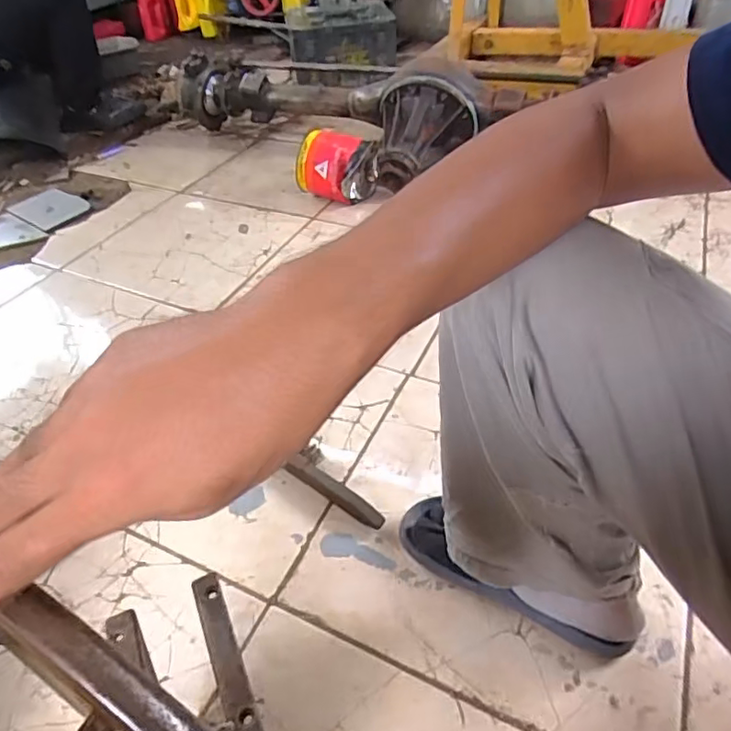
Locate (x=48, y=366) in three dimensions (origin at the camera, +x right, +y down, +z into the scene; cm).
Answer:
(-53.6, -0.1, 96.0)

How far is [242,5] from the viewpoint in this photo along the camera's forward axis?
2352 millimetres

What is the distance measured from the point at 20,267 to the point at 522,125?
123.4cm

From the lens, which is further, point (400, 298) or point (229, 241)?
point (229, 241)

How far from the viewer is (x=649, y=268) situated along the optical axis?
0.327m

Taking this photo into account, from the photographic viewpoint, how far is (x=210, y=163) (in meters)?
1.626

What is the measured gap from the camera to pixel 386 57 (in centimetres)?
204.0

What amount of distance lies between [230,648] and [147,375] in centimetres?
37.4

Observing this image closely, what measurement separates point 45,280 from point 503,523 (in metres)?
1.078

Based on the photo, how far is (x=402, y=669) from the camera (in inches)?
24.37

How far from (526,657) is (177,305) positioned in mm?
832

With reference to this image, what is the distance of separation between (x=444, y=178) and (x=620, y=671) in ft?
1.806

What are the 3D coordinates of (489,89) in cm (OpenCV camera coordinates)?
(30.4, -68.1, 138.3)

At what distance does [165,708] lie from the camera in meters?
0.199

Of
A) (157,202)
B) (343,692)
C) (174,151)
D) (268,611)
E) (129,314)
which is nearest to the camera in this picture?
(343,692)

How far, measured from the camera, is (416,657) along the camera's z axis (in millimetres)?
626

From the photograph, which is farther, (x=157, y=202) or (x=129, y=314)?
(x=157, y=202)

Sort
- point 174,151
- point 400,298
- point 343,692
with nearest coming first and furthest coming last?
point 400,298 < point 343,692 < point 174,151

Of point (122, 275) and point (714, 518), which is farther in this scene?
point (122, 275)

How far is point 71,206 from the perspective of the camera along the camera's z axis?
1.405 m

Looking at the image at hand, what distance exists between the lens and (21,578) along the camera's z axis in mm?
195

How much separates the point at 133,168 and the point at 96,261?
0.481 m

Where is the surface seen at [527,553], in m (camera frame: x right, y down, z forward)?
(0.139, 0.159, 0.528)
